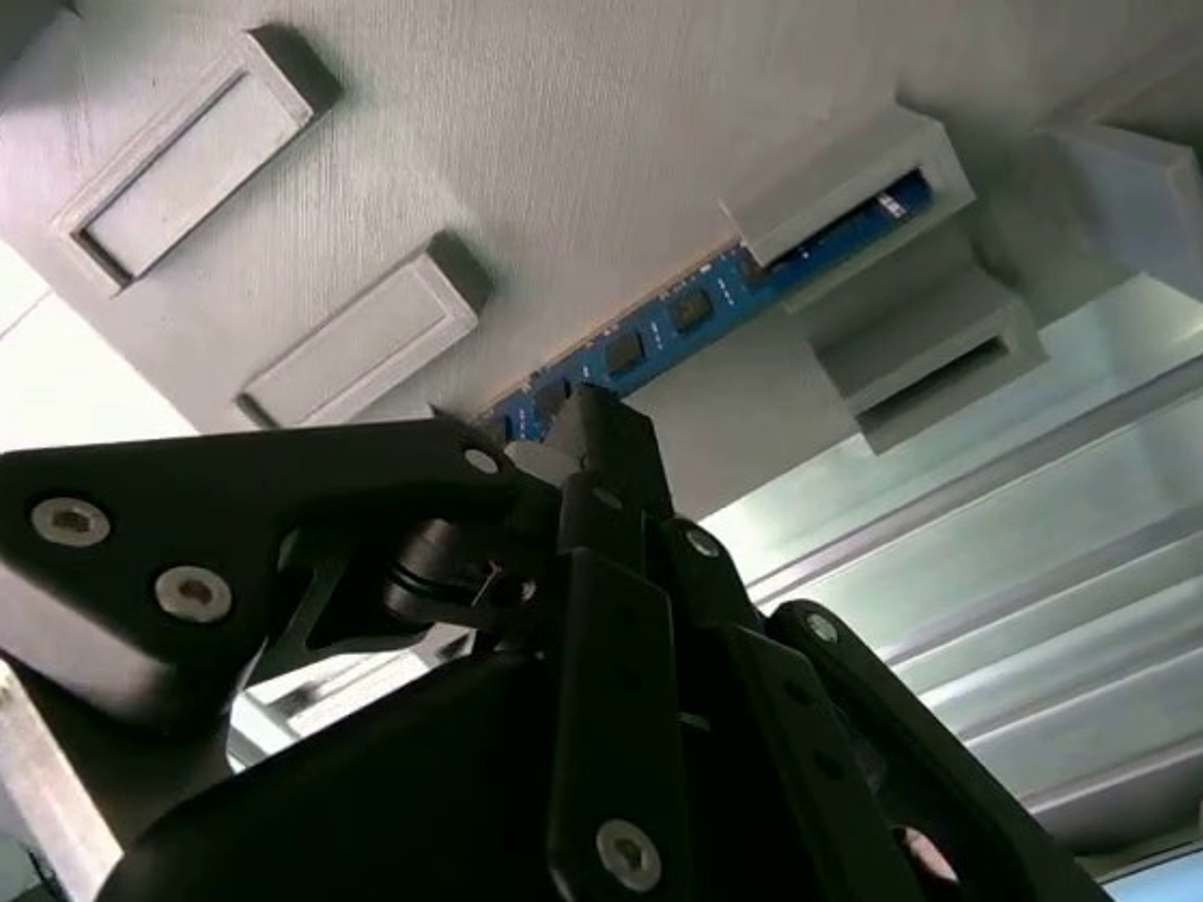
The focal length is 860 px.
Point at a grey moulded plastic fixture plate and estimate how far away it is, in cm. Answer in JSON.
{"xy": [267, 89], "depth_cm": 14.8}
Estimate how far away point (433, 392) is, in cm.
19.0
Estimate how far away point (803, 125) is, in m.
0.158
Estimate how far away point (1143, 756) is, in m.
0.250
